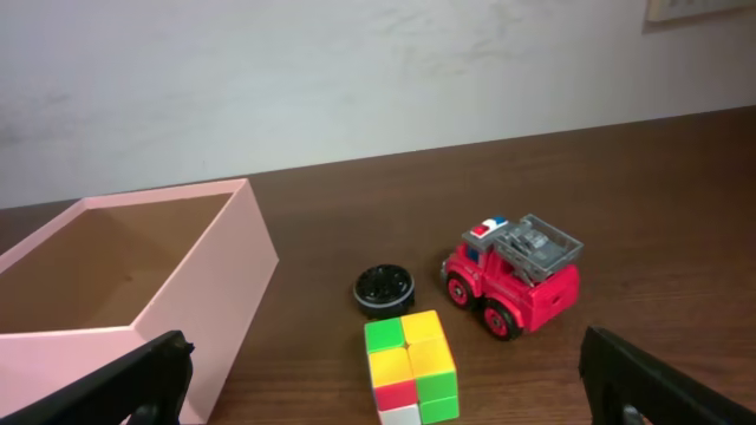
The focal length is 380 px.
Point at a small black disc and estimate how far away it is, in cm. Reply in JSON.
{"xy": [386, 289], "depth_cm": 33.2}
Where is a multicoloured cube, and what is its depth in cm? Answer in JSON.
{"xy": [411, 368], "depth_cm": 22.6}
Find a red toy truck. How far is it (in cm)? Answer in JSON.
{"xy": [513, 278], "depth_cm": 27.5}
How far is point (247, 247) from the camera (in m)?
0.358
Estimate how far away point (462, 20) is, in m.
0.538
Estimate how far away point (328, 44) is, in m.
0.556
